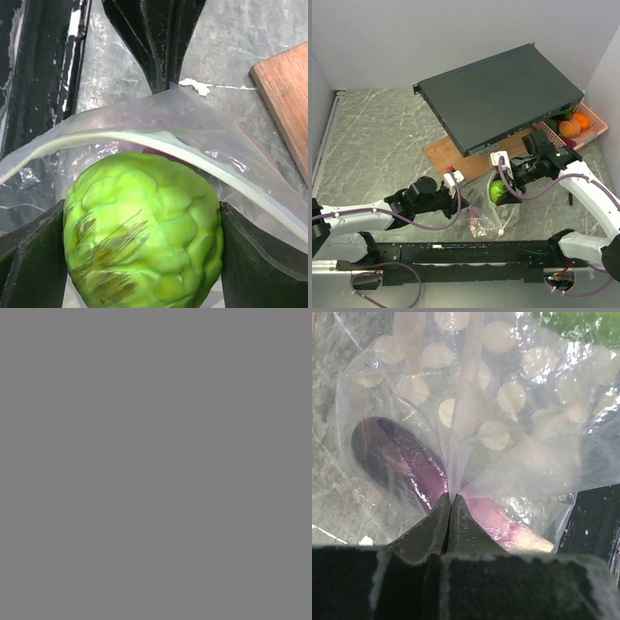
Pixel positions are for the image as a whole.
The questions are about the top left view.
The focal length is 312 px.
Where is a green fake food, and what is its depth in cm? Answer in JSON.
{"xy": [142, 244], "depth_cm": 10.1}
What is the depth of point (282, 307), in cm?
6.7
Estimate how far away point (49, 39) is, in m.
0.333
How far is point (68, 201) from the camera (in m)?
0.121
